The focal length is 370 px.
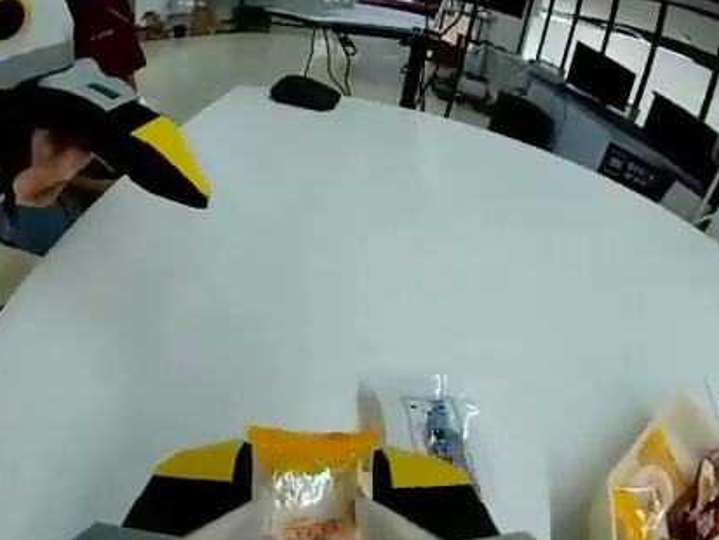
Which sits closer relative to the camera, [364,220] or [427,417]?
[427,417]

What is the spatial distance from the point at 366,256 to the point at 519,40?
565.9 cm

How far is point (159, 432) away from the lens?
0.13 m

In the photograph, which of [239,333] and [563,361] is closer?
[239,333]

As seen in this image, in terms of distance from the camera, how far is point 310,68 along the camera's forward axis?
3387mm

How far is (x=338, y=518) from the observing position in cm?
10.7

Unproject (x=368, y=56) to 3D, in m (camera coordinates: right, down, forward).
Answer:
(0.184, -2.546, 3.883)

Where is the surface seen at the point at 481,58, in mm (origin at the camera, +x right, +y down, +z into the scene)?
(1492, -2425, 3600)

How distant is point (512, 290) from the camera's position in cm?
25.1

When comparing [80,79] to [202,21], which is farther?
[202,21]

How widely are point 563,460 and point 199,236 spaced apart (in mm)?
260

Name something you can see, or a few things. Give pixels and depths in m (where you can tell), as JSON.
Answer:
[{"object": "orange snack packet", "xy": [312, 514], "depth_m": 0.107}, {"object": "small clear packet", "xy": [439, 417]}, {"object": "white table", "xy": [425, 244], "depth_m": 0.268}]

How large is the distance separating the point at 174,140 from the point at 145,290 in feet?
0.31

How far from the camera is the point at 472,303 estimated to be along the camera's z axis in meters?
0.23

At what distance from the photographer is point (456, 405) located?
17.2 centimetres

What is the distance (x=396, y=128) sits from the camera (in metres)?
0.45

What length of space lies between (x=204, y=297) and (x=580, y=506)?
23.7 centimetres

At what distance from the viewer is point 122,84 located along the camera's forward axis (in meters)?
0.14
